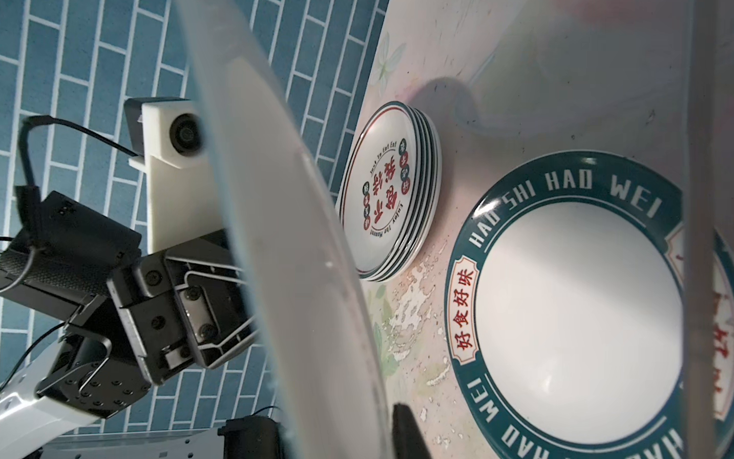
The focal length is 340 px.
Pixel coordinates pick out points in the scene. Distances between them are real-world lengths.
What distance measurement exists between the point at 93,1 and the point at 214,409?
2.425 ft

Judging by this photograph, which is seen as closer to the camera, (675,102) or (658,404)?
(658,404)

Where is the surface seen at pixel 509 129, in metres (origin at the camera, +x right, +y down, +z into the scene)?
(0.125, -0.082, 0.300)

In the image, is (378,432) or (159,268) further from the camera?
(159,268)

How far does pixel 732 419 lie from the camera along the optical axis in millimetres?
141

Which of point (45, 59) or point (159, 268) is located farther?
point (45, 59)

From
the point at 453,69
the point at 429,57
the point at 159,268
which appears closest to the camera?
the point at 159,268

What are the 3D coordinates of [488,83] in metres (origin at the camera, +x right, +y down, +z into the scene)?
(0.119, -0.132, 0.334)

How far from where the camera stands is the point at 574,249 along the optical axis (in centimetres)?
21.2

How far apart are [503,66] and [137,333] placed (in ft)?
1.112

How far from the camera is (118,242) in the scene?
0.227m

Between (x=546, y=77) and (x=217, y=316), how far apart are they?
0.285 meters

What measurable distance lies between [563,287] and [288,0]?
2.028ft

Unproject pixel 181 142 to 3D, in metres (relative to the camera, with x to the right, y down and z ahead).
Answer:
(-0.094, -0.041, 0.176)

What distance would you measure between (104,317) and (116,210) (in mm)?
455

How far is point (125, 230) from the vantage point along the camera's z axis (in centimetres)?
23.6

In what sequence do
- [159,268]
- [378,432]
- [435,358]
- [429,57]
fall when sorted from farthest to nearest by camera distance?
[429,57] > [435,358] > [159,268] > [378,432]

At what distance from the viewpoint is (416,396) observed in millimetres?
355

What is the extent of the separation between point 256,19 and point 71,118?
32.7 centimetres

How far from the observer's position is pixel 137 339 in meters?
0.168

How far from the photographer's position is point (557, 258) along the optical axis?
0.724ft

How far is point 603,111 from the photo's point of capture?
0.228m

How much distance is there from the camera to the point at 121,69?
545 millimetres
